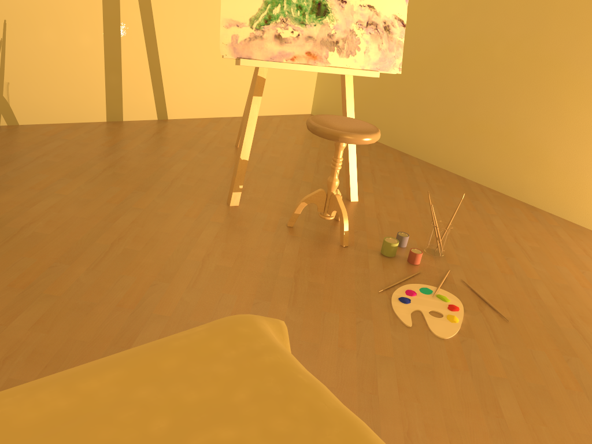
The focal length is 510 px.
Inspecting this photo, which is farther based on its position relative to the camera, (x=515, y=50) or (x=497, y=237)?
(x=515, y=50)

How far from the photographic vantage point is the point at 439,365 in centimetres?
175

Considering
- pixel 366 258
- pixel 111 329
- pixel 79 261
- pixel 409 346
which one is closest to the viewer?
pixel 111 329

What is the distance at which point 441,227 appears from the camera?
2541 millimetres

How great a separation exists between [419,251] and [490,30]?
1.94 metres

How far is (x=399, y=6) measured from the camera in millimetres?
2760

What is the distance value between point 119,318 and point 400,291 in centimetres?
112

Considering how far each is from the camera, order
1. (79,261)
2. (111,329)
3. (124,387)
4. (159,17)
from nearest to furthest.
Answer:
(124,387) → (111,329) → (79,261) → (159,17)

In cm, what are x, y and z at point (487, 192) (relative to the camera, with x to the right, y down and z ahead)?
(134, -21, 357)

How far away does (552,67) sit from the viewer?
10.5 feet

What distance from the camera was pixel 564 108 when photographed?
3.20 m

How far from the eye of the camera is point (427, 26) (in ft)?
12.6

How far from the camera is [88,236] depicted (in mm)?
2184

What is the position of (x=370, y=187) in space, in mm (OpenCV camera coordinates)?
(481, -221, 3294)

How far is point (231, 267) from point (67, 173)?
1.23m

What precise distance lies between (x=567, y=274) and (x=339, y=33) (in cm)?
167

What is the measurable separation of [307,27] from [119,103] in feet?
5.86

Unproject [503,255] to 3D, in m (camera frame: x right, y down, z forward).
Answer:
(1.07, 0.17, 2.65)

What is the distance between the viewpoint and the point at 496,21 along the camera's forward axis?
344 centimetres

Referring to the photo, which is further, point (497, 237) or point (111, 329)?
point (497, 237)

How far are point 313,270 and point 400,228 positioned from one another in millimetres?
765

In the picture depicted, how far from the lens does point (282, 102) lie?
469 cm

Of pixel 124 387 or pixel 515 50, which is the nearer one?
pixel 124 387
